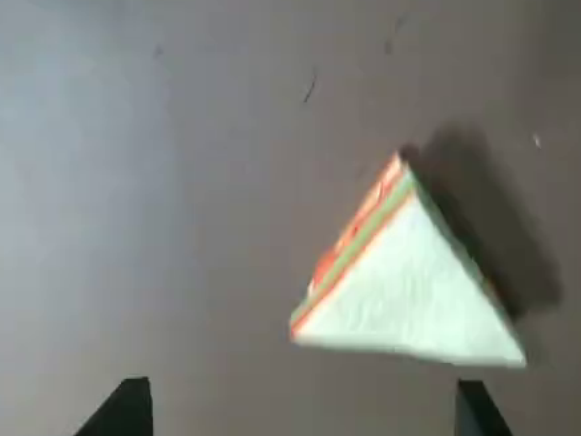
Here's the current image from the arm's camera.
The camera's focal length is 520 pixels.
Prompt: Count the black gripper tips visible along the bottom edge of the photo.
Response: Two

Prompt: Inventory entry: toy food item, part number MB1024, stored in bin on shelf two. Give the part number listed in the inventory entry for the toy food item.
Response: The part number is MB1024.

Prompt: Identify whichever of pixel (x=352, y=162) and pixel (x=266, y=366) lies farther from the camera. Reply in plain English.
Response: From the camera's viewpoint, the farther of pixel (x=352, y=162) and pixel (x=266, y=366) is pixel (x=266, y=366).

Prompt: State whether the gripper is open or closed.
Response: The gripper is open.

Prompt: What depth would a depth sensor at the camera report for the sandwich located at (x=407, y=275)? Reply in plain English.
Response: The camera sees the sandwich located at (x=407, y=275) at a depth of 28.2 cm.

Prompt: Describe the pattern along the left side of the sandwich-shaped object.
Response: It has layered stripes of orange-red and green.

